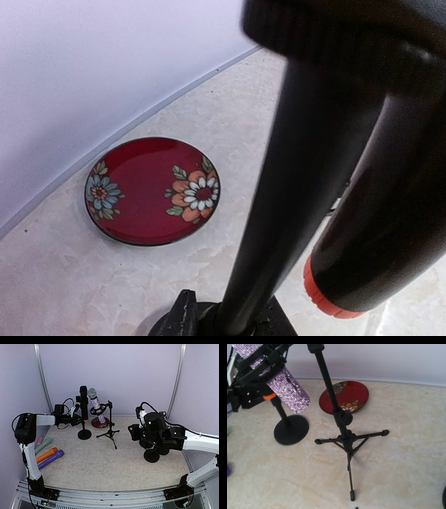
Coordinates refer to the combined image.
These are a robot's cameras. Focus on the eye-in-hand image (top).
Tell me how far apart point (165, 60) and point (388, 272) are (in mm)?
439

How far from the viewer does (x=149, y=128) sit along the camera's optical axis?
38.4cm

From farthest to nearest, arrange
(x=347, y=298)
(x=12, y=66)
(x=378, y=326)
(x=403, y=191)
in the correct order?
(x=378, y=326) → (x=12, y=66) → (x=347, y=298) → (x=403, y=191)

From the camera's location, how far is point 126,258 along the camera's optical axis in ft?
0.793

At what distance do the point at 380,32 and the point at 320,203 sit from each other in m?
0.028

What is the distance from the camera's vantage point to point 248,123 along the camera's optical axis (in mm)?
424

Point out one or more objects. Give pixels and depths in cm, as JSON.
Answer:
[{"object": "pole", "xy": [294, 178], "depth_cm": 3.8}]

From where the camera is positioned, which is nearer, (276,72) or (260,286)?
(260,286)

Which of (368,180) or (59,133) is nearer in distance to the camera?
(368,180)

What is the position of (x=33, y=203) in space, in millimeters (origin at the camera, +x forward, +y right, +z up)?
(265, -241, -44)

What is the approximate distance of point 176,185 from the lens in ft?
1.008

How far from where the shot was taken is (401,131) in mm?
47

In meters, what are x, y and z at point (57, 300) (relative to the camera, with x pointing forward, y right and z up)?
(0.195, -0.163, -0.130)

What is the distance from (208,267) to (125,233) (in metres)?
0.091

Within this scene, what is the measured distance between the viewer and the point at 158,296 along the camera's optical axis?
8.69 inches

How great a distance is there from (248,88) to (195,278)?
1.284 feet

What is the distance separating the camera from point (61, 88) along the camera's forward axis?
0.259m

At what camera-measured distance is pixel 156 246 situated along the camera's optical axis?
257 millimetres
